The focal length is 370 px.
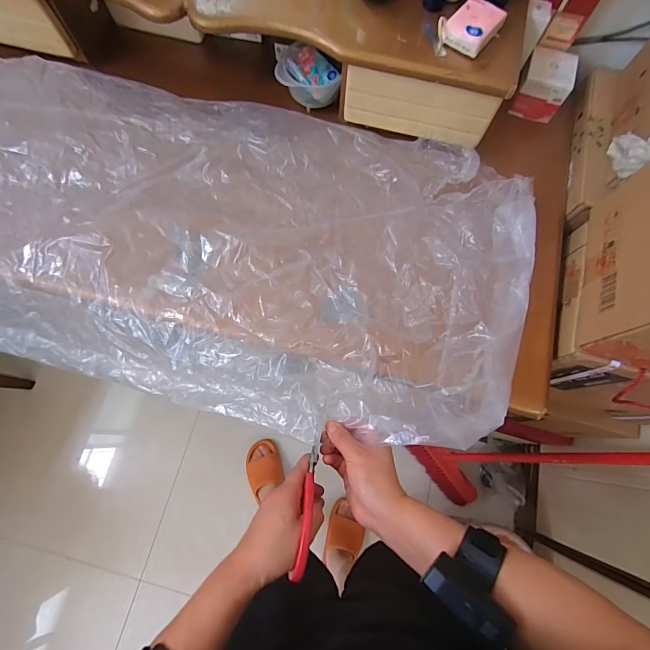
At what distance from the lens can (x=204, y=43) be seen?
0.667 meters

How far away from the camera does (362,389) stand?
466 millimetres

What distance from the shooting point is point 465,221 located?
539 millimetres

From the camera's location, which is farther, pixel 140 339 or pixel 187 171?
pixel 187 171

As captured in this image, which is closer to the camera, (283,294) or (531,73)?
(283,294)

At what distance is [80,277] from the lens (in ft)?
1.716

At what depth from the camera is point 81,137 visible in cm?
55.9

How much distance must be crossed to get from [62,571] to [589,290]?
1.856 meters

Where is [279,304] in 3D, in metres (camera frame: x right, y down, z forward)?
(-0.063, -0.028, 0.517)

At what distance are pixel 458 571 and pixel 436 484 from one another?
0.965 metres

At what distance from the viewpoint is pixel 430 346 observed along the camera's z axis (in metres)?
0.475

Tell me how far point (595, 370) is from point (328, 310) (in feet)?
1.313

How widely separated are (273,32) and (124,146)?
274 millimetres

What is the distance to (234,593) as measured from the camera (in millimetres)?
331

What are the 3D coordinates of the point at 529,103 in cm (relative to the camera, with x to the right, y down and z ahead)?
(33.4, -36.2, 61.0)

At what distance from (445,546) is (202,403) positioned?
33.8 cm

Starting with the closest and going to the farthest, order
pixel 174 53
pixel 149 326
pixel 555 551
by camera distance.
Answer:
pixel 149 326
pixel 174 53
pixel 555 551

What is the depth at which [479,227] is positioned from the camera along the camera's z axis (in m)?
0.540

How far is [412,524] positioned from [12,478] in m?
1.416

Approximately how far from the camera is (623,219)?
0.477 metres

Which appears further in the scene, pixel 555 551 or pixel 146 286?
pixel 555 551

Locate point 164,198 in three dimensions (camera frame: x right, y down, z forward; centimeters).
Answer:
(-23.8, -18.7, 55.3)

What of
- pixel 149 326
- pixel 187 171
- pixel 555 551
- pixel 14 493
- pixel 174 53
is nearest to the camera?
pixel 149 326
